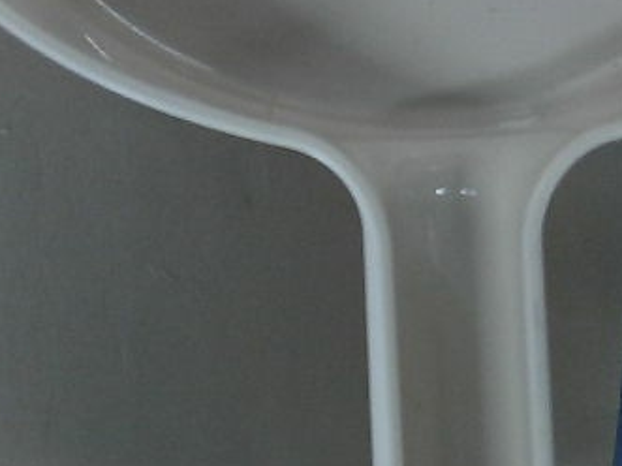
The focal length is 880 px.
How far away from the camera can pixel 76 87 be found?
223 mm

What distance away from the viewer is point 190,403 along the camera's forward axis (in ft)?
0.746

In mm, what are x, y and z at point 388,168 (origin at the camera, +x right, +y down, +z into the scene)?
(13, -11, 148)

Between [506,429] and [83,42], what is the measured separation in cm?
10.3

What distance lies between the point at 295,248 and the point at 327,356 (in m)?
0.028

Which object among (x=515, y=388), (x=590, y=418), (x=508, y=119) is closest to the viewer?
(x=515, y=388)

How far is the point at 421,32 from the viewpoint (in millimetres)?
191

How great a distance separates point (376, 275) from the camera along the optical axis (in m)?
0.141

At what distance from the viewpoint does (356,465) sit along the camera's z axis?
0.738 ft

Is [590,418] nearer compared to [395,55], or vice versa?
[395,55]

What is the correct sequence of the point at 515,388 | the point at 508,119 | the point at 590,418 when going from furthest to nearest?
1. the point at 590,418
2. the point at 508,119
3. the point at 515,388

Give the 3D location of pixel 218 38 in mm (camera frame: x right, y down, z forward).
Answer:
(-19, -41, 193)

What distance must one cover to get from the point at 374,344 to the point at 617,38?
3.66 inches

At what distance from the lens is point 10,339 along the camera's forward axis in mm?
230

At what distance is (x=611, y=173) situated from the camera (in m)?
0.214

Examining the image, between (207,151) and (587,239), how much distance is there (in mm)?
96

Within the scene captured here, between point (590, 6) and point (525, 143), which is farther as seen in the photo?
point (590, 6)

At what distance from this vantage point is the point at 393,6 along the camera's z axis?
0.192 m

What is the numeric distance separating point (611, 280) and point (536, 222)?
0.281ft

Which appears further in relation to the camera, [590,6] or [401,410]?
[590,6]

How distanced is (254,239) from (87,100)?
0.052m

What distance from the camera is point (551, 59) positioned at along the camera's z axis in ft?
0.617

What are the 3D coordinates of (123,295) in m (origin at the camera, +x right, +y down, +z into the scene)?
(-0.047, 0.016, 0.226)
